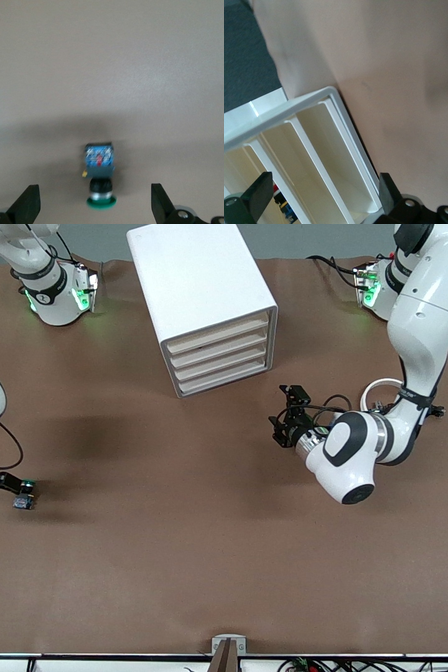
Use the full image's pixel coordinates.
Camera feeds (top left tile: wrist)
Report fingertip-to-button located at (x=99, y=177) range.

70 millimeters.

